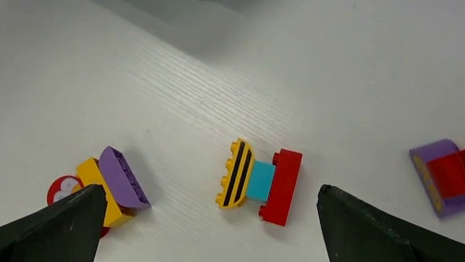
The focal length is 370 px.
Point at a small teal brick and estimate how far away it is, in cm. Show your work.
Location: (263, 171)
Endpoints: (255, 199), (265, 162)
Span in the image = sqrt((265 - 255)**2 + (199 - 162)**2) = 38 px
Real span ~ 3.3 cm
Depth = focal length * real span / span in the image = 370 * 3.3 / 38 = 32.1 cm
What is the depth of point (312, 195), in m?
0.329
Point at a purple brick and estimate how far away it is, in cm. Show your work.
Location: (129, 194)
Endpoints: (103, 150), (137, 209)
Span in the image = sqrt((137 - 103)**2 + (209 - 150)**2) = 68 px
Real span ~ 6.3 cm
Depth = focal length * real span / span in the image = 370 * 6.3 / 68 = 34.3 cm
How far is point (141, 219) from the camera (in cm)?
34.6
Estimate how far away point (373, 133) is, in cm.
33.4
